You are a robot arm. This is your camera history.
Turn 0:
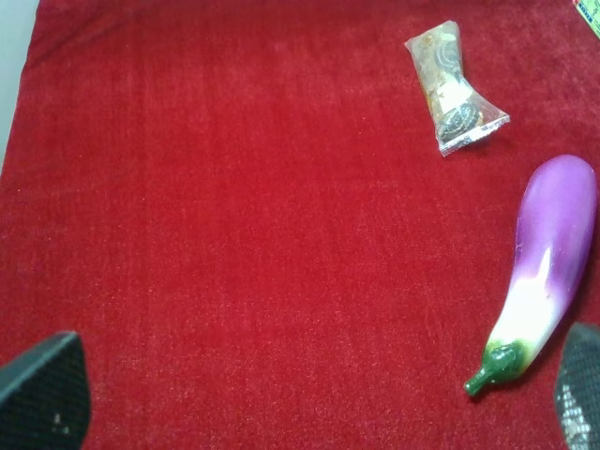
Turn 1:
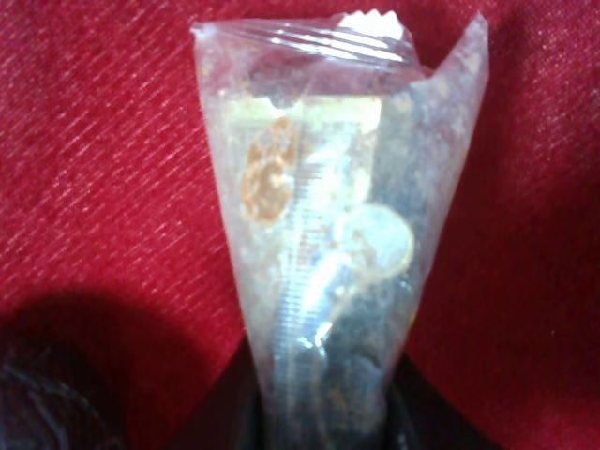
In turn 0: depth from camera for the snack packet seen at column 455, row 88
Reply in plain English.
It's roughly 18.3 inches from the lens.

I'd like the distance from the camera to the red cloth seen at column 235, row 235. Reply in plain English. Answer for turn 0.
I'd estimate 17.1 inches.

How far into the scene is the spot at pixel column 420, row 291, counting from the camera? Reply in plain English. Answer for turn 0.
Close to 16.0 inches.

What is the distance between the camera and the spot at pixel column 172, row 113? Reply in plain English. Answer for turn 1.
Its depth is about 4.9 inches.

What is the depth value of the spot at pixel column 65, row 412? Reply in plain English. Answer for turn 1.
Its depth is about 4.7 inches.

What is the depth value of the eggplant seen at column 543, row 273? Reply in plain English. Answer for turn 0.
Depth: 14.6 inches.

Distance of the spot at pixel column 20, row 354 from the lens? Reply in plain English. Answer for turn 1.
The spot at pixel column 20, row 354 sits about 4.8 inches away.

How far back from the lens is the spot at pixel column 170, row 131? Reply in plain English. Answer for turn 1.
That's 5.0 inches.

